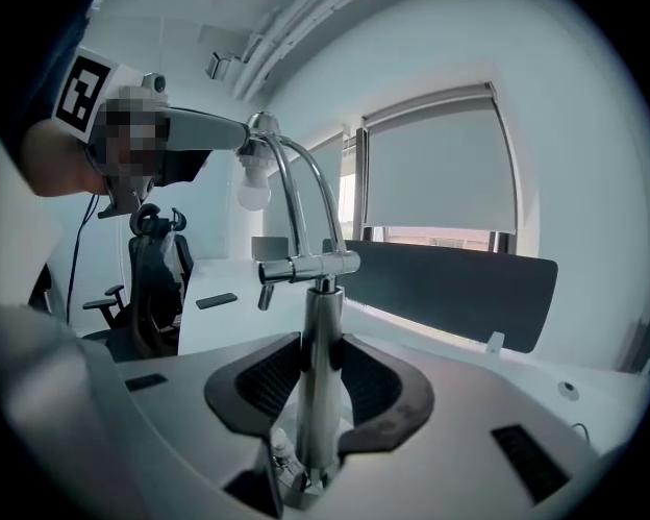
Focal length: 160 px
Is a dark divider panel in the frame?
yes

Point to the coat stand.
not in frame

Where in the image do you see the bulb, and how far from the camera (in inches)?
<254, 192>, 7.8 in

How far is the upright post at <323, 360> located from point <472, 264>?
around 17.3 in

